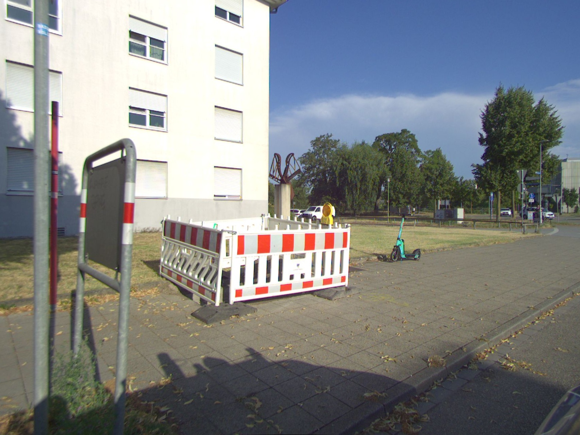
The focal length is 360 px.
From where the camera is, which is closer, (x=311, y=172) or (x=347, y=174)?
(x=347, y=174)

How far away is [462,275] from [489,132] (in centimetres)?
3091

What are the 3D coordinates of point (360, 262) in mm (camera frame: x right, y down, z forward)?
(1719, 1066, 8755)

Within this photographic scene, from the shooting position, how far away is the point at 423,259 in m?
9.58

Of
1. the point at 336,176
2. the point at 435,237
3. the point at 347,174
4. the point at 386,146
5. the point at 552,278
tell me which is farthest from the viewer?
the point at 386,146

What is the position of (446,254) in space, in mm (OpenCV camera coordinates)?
(4588, 1045, 10581)

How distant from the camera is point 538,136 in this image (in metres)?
30.1

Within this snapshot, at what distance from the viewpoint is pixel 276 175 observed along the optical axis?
22.9 m

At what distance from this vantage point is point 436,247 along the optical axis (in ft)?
38.5

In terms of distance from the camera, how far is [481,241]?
14.0m

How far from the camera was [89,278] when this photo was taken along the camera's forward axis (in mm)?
6006

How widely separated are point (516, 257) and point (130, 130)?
14.0 metres

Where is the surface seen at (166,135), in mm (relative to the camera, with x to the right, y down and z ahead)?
(-5137, -3303, 14987)

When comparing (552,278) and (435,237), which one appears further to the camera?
(435,237)

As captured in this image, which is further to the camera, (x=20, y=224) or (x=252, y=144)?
(x=252, y=144)

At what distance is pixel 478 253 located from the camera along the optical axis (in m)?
11.0

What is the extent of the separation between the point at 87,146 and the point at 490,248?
14833mm

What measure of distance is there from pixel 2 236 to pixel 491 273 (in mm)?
14109

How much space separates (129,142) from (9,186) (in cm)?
413

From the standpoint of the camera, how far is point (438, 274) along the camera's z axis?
761 cm

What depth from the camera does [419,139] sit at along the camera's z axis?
194 feet

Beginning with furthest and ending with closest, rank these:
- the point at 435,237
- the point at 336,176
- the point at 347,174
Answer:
1. the point at 336,176
2. the point at 347,174
3. the point at 435,237

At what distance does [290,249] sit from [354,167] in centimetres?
4660
